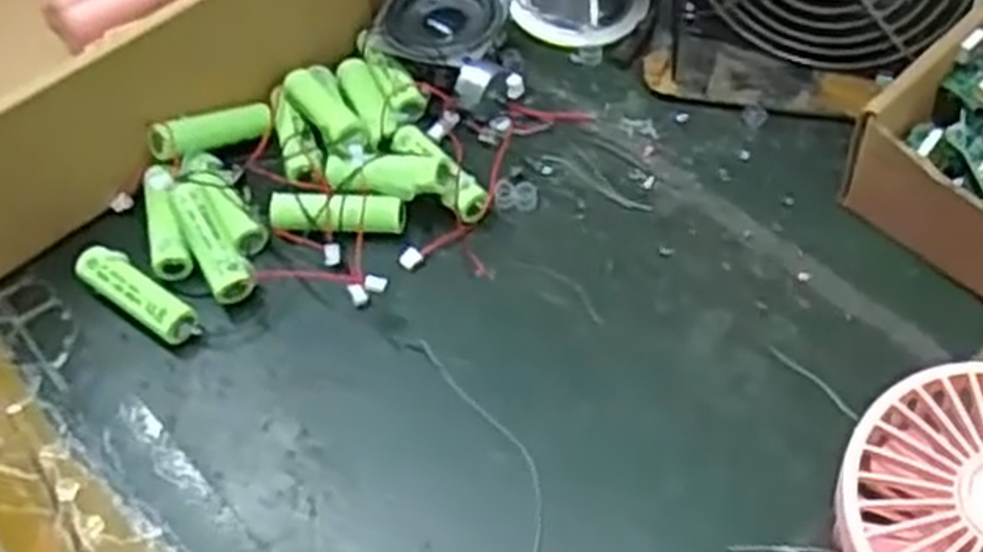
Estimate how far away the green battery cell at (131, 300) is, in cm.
39.8
